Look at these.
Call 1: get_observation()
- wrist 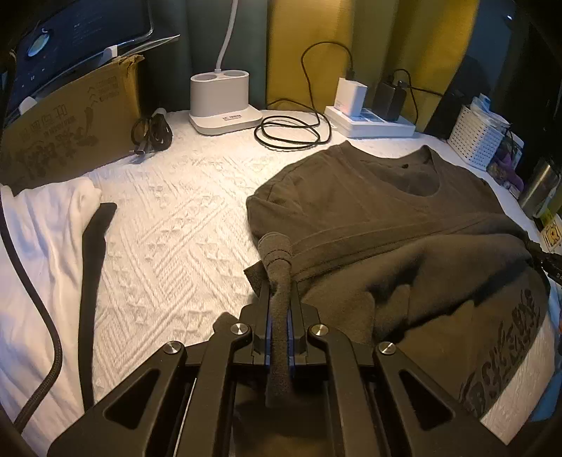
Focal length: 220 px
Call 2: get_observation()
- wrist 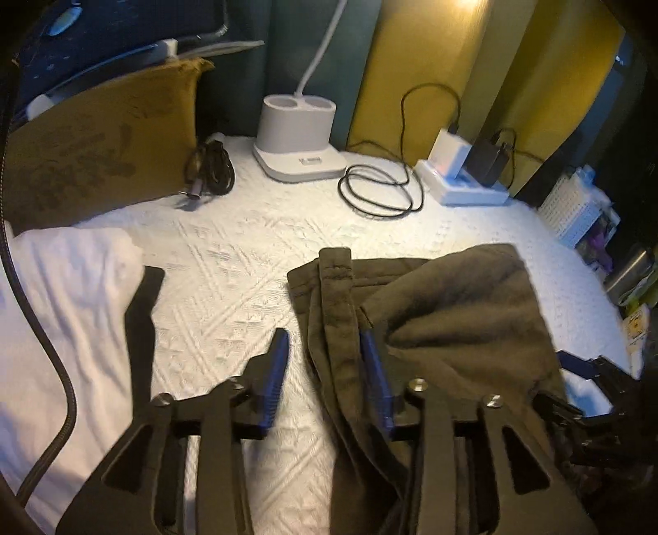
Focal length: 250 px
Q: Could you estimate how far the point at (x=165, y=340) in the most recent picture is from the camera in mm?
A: Roughly 132 millimetres from the viewpoint.
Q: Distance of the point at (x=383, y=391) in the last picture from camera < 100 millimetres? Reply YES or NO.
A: YES
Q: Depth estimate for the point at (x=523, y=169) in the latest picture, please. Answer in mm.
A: It's 322 millimetres away.
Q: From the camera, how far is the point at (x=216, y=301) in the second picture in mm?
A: 157 millimetres from the camera.
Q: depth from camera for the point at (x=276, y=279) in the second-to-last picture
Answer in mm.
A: Depth: 113 millimetres.
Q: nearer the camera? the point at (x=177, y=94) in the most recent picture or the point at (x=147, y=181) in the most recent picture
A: The point at (x=177, y=94) in the most recent picture is closer.
